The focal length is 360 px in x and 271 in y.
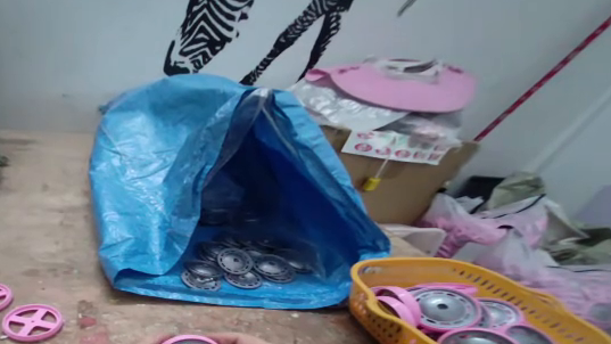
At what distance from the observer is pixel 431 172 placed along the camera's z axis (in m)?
1.388

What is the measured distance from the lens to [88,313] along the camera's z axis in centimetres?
34.5

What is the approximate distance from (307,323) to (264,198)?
0.327 meters

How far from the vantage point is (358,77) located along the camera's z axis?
1.301 meters

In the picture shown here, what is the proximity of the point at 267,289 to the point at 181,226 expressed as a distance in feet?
0.578

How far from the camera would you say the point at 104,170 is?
639mm

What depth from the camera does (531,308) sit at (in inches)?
22.07

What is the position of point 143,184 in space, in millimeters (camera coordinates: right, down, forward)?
(-275, 9, 642)

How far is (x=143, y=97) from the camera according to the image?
31.90 inches

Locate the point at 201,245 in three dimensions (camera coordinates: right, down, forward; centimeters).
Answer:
(-14.9, 13.8, 56.3)

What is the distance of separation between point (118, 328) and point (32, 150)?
868mm

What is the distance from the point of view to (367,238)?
0.591m

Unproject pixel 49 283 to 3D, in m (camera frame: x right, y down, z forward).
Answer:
(-0.315, 0.169, 0.376)

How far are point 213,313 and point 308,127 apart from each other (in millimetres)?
384

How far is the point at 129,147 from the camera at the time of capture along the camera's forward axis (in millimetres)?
717

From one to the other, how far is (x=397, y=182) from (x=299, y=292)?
34.33 inches

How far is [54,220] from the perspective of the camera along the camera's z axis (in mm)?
550
